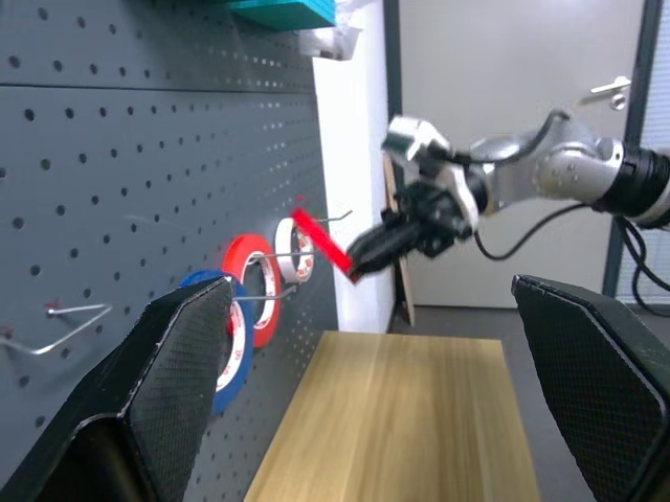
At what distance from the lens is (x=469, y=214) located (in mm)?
379

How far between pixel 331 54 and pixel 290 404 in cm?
48.5

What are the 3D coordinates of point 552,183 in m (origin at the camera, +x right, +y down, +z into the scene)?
(0.204, -0.067, 0.382)

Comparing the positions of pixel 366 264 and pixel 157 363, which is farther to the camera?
pixel 366 264

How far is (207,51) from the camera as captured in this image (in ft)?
1.15

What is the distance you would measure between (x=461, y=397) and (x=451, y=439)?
73mm

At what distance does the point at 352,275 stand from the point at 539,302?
12.41 inches

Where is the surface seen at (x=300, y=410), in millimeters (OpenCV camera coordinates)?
(-42, 197, 518)

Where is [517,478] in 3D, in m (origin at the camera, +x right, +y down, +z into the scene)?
(0.184, 0.226, 0.409)

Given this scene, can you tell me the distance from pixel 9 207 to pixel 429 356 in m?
0.53

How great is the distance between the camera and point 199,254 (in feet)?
1.13

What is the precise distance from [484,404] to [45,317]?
47.4 cm

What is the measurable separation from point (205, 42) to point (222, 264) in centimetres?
19.3

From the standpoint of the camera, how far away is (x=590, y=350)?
73mm

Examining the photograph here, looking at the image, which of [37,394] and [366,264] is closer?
[37,394]

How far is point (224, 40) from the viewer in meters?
0.38

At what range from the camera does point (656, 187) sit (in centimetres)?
37.8

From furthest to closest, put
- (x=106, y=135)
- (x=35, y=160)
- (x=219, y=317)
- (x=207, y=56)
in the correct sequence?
(x=207, y=56) → (x=106, y=135) → (x=35, y=160) → (x=219, y=317)

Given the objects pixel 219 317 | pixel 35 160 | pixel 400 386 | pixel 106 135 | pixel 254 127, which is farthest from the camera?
pixel 400 386

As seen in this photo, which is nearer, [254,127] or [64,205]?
[64,205]

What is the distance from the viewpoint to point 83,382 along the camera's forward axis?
0.06 m

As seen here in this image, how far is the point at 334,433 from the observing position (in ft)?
1.57

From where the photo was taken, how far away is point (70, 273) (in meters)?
0.23
